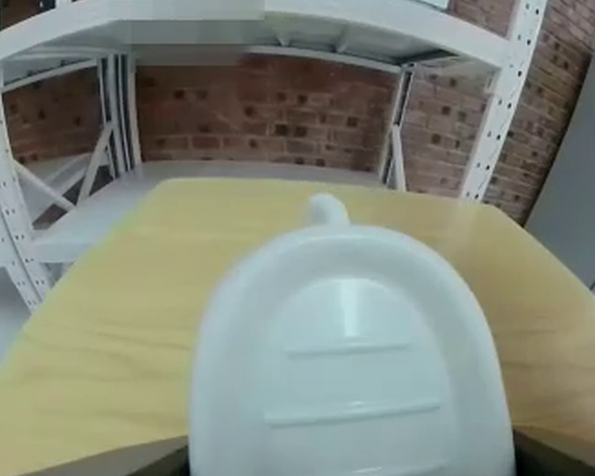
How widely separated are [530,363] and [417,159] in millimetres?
1057

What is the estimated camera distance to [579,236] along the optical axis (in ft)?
2.608

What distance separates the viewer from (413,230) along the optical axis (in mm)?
340

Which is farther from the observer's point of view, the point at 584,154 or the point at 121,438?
the point at 584,154

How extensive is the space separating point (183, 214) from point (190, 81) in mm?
815

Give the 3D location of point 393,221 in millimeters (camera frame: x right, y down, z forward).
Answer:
(126, -25, 357)

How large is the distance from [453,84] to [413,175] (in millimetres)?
400

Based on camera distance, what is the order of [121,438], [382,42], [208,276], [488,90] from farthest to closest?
[382,42], [488,90], [208,276], [121,438]

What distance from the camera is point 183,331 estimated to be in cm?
19.6

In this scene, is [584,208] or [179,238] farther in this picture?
[584,208]

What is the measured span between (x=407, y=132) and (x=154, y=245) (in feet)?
3.355

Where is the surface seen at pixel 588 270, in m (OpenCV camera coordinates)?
(1.149, 0.068, 0.730)

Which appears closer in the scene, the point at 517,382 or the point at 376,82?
the point at 517,382

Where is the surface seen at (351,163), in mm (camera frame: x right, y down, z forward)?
(204, -299, 1083)

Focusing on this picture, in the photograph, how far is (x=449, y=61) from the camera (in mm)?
512

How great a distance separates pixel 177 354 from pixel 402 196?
401 millimetres

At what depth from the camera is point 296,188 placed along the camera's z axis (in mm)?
441

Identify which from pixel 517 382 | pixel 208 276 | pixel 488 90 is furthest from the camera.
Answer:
pixel 488 90

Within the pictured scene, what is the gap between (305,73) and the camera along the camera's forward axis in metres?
0.935

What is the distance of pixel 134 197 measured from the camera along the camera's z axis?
2.398 ft

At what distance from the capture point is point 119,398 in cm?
14.5

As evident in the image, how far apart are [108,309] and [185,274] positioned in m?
0.073

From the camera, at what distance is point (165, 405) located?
143mm
